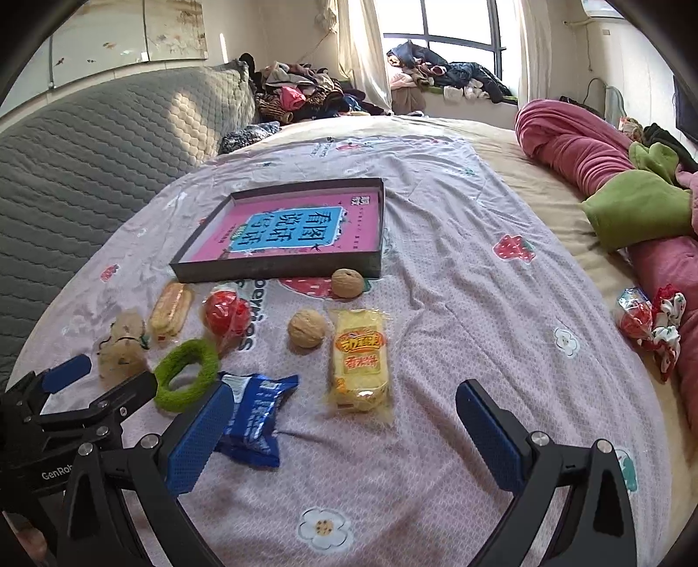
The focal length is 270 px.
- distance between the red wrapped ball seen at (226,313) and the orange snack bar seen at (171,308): 0.100 meters
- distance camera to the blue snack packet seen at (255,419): 0.163 meters
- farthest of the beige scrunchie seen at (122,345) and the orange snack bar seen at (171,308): the orange snack bar
